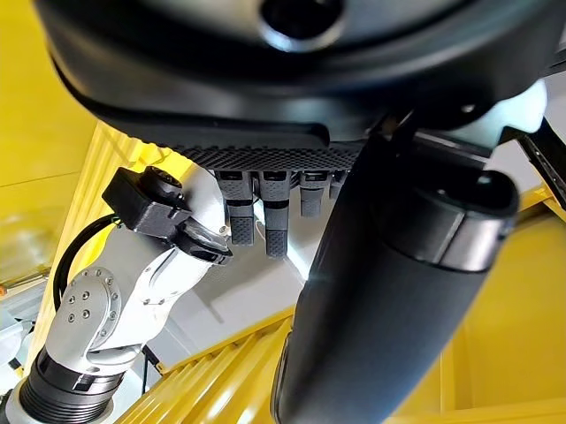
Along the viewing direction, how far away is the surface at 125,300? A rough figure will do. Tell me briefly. 19 cm or so.
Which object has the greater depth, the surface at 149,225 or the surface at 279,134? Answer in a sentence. The surface at 149,225 is more distant.
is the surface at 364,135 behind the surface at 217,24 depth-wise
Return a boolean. True
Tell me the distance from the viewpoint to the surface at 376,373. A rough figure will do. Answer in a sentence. The camera is 6 cm from the surface at 376,373.
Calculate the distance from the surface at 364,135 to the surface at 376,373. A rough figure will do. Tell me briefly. roughly 6 cm
